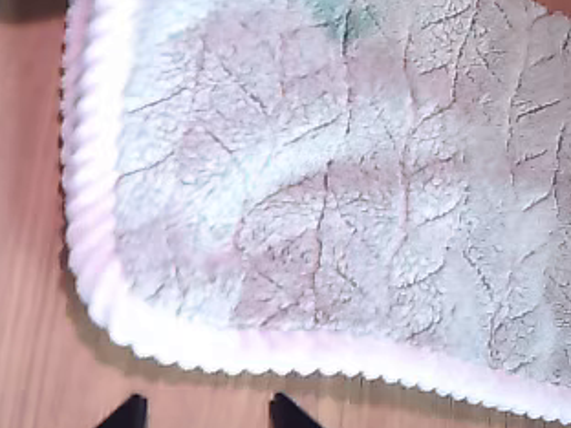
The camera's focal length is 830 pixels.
A string stretched from pixel (161, 331) to pixel (381, 328) would measure 0.07 m.
From where the picture was taken, pixel (507, 361) is about 0.24 m away.
The range from the camera to pixel (447, 406) is 0.24 m.
The distance of pixel (258, 385) from pixel (507, 361) is about 0.07 m.
Relative to the camera, pixel (2, 291) sits at a depth of 0.18 m.
The Euclidean distance from pixel (2, 291) to pixel (447, 406) measures 0.13 m.
The distance from the camera to pixel (161, 331) comes out to 0.18 m.
From the lens, pixel (381, 328) is about 0.22 m away.
